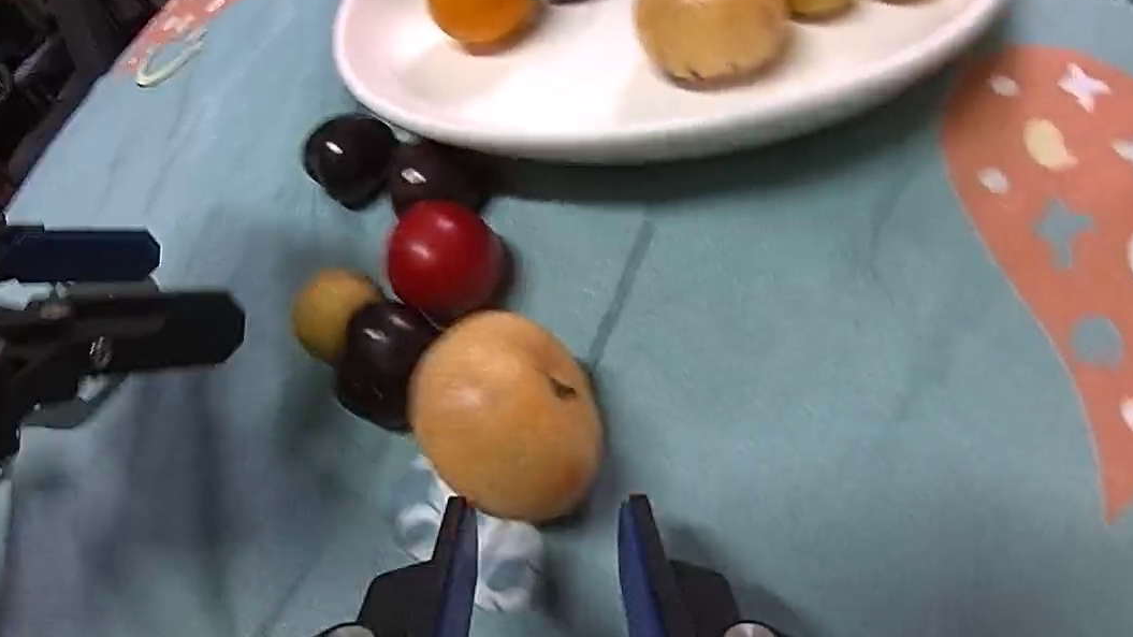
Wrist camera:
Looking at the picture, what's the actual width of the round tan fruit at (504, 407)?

roughly 35 millimetres

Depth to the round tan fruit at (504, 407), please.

roughly 118 millimetres

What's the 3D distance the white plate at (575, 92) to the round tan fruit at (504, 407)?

roughly 122 millimetres

